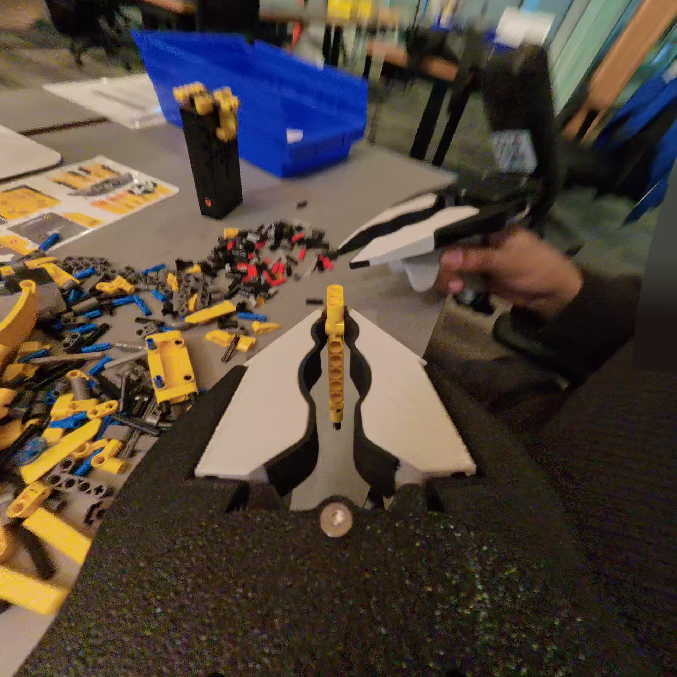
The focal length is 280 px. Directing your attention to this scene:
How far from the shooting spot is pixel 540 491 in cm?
6.0

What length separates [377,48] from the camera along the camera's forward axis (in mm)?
1296

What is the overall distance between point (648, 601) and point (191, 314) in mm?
301

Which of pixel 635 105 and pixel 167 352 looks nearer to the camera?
pixel 167 352

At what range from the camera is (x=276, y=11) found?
205.9 cm

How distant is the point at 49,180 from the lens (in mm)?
327

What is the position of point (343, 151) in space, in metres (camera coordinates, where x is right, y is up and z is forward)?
(0.008, 0.324, 0.491)

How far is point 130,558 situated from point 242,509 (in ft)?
0.064

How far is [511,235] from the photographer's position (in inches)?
9.57

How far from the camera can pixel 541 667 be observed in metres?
0.037

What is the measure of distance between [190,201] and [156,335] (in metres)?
0.225

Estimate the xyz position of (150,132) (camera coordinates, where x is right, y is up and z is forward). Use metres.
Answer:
(-0.296, 0.324, 0.448)

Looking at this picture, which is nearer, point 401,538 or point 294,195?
point 401,538

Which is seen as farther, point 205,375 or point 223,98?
point 223,98

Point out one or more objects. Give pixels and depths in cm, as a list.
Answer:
- blue bin (263,102): 35.2 cm
- tall black block (214,165): 29.1 cm
- grey table (366,176): 48.1 cm
- long yellow perforated beam (335,357): 13.0 cm

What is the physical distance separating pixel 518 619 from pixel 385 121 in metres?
4.087

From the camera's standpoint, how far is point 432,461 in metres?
0.066

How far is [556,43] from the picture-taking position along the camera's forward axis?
153.94 inches
